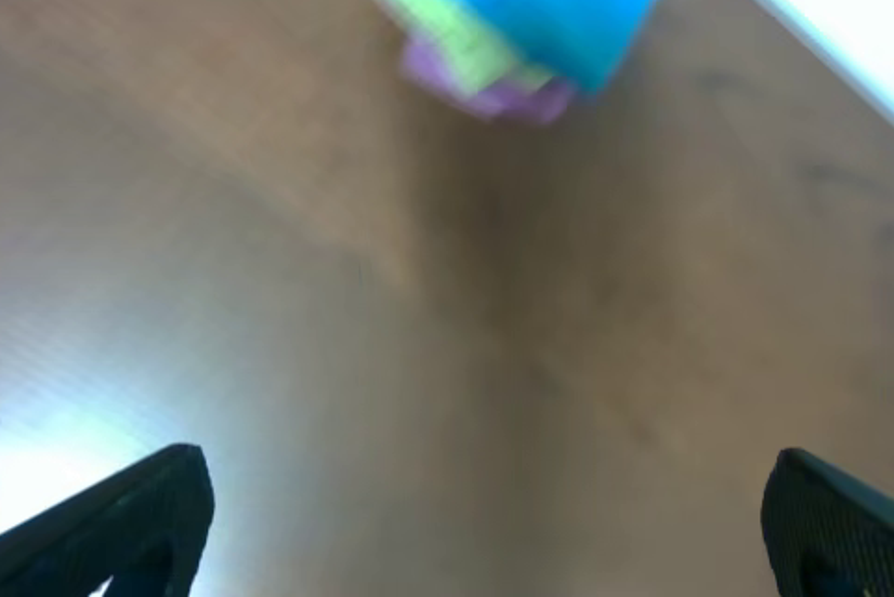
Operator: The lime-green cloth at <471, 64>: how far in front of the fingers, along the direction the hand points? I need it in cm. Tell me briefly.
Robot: 27.6cm in the pointing direction.
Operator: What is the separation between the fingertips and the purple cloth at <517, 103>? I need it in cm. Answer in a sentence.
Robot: It's 29.8cm.
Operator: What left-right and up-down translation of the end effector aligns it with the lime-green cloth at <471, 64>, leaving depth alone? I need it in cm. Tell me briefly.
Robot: Approximately 0.7cm to the left and 2.4cm up.
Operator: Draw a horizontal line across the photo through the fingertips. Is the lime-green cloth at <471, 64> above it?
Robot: Yes.
